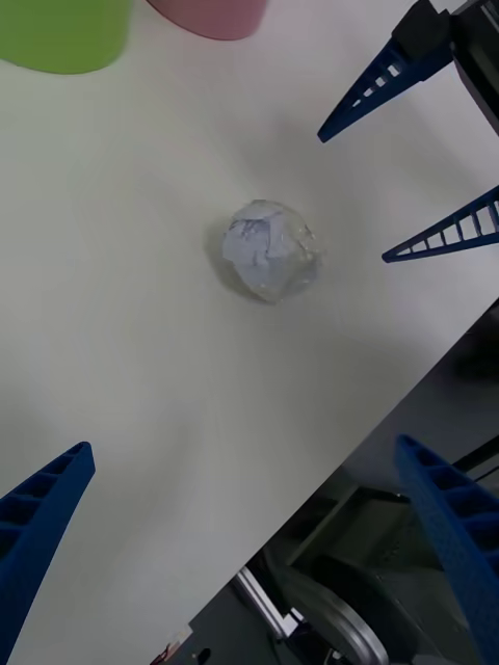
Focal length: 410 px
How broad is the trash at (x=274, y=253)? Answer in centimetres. Approximately 6 cm.
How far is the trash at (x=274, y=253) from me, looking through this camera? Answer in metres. It's 0.29 m away.
